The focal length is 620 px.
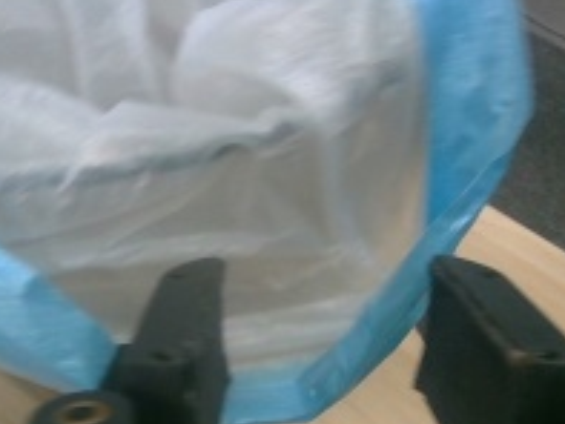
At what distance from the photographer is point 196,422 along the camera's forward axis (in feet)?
0.236

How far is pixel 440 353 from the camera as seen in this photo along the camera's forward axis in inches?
3.68

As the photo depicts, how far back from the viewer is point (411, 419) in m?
0.327

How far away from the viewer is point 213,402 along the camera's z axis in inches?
3.22

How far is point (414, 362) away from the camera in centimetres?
34.5

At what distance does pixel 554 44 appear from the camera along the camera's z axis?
4.864ft

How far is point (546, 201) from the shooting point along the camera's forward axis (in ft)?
3.986

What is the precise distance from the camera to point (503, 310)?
8.2 cm

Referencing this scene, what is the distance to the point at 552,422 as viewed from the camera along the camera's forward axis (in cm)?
7.2
